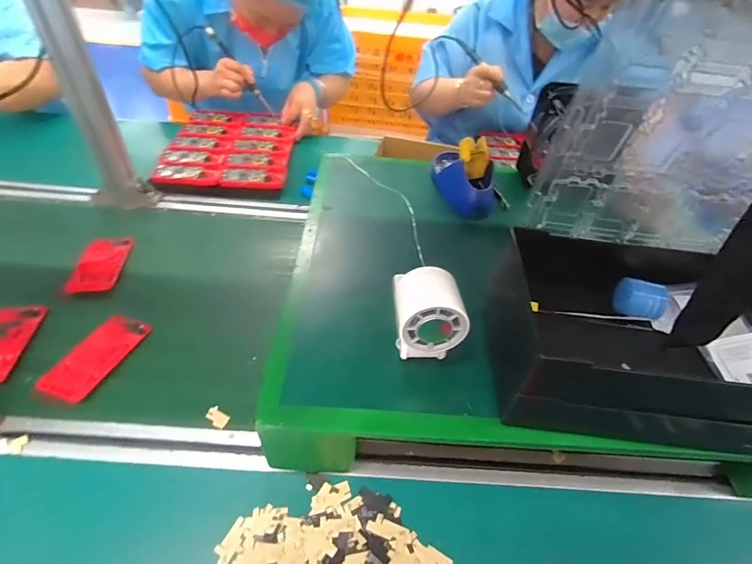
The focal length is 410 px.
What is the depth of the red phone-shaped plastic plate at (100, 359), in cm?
51.0
